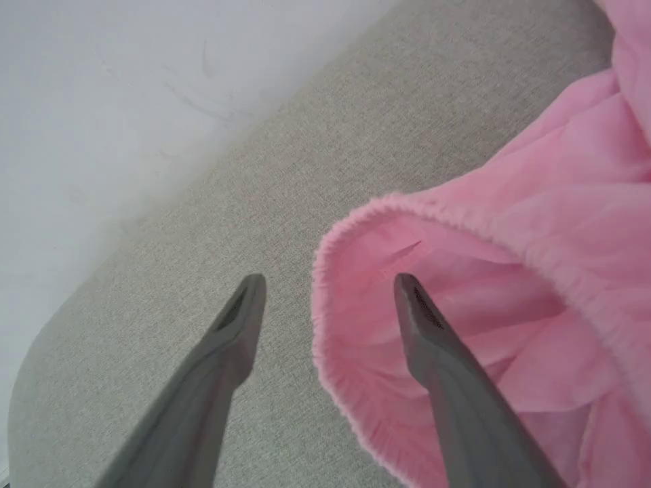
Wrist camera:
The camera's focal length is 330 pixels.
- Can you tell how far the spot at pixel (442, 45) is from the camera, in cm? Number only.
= 21.7
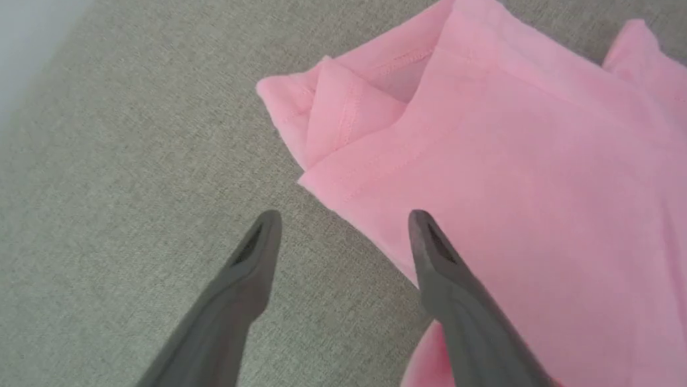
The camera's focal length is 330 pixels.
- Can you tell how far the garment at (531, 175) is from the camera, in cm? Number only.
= 13.2
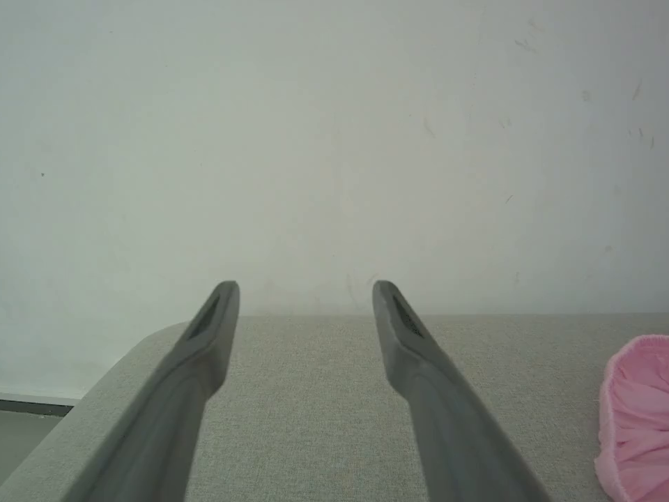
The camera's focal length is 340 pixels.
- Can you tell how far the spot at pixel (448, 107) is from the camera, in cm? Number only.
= 47.0
